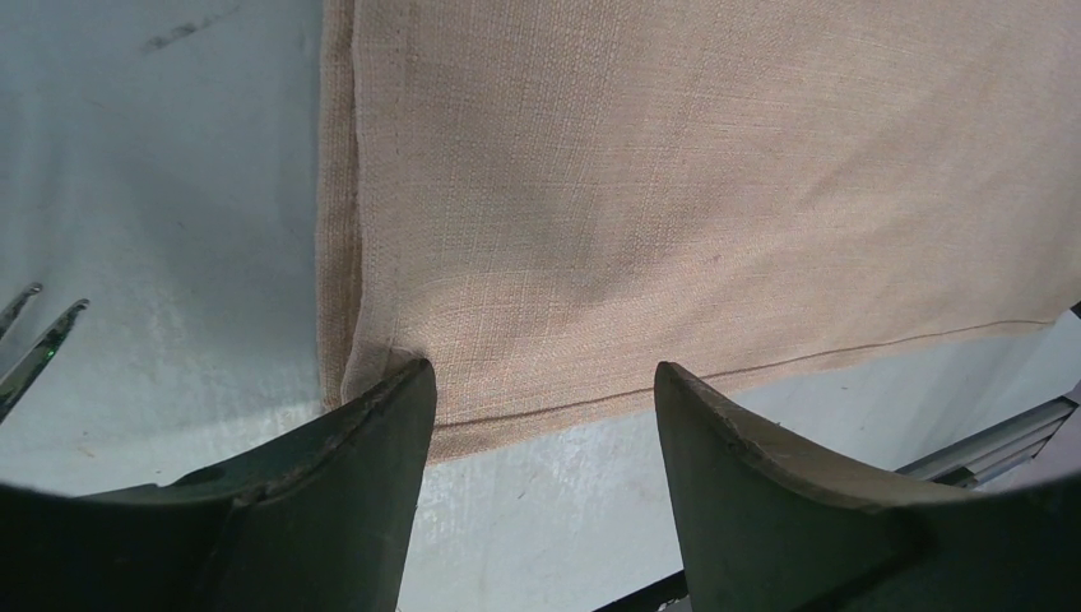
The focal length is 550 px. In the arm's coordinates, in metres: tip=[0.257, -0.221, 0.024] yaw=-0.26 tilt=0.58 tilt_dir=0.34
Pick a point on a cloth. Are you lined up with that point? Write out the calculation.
Cloth: at (741, 188)
Where the gripper would land: (512, 344)
Offset right in the image ≈ 0.080 m
Offset up in the image ≈ 0.034 m
Image right, in the arm's axes = (cos(yaw), sin(yaw)) = (cos(-0.26), sin(-0.26)) = (0.966, -0.257)
Image up, in the arm's axes = (-sin(yaw), cos(yaw)) = (0.257, 0.966)
Move = offset right * image right + offset up * image up = 0.080 * (0.966, -0.257) + 0.034 * (0.257, 0.966) = (0.086, 0.012) m
New position = tip + move = (0.257, -0.221) + (0.086, 0.012) = (0.343, -0.209) m
Length of the move = sqrt(0.086^2 + 0.012^2) = 0.087 m
Lined up (within 0.02 m)? 0.087 >= 0.02, so no
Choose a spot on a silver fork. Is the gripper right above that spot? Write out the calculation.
Silver fork: at (21, 376)
Where the gripper would land: (512, 344)
Offset right in the image ≈ -0.105 m
Offset up in the image ≈ 0.027 m (as if seen from straight overhead; perspective puts the point's pixel below the landing spot)
Image right, in the arm's axes = (cos(yaw), sin(yaw)) = (cos(-0.26), sin(-0.26)) = (0.966, -0.257)
Image up, in the arm's axes = (-sin(yaw), cos(yaw)) = (0.257, 0.966)
Move = offset right * image right + offset up * image up = -0.105 * (0.966, -0.257) + 0.027 * (0.257, 0.966) = (-0.094, 0.053) m
New position = tip + move = (0.257, -0.221) + (-0.094, 0.053) = (0.163, -0.168) m
Length of the move = sqrt((-0.094)^2 + 0.053^2) = 0.108 m
Lined up (within 0.02 m)? 0.108 >= 0.02, so no
